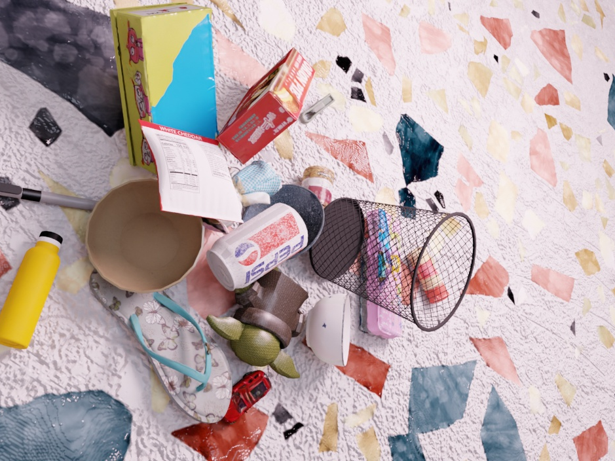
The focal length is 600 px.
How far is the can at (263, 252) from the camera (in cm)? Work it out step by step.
Edge pixels: (213, 274), (301, 217)
True size ≈ 15.1 cm
Apparent size = √((301 - 213)² + (274 - 217)²) = 105 px
Distance = focal length × true size / apparent size = 600 × 15.1 / 105 = 86.3 cm
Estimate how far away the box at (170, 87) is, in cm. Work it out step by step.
Edge pixels: (136, 6), (154, 172)
True size ≈ 23.5 cm
Apparent size = √((154 - 136)² + (172 - 6)²) = 167 px
Distance = focal length × true size / apparent size = 600 × 23.5 / 167 = 84.4 cm
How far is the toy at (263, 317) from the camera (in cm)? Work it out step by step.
Edge pixels: (277, 269), (277, 373)
True size ≈ 15.5 cm
Apparent size = 373 - 269 = 104 px
Distance = focal length × true size / apparent size = 600 × 15.5 / 104 = 89.4 cm
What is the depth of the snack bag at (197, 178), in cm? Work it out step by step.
Edge pixels: (139, 121), (242, 222)
True size ≈ 19.1 cm
Apparent size = √((242 - 139)² + (222 - 121)²) = 144 px
Distance = focal length × true size / apparent size = 600 × 19.1 / 144 = 79.6 cm
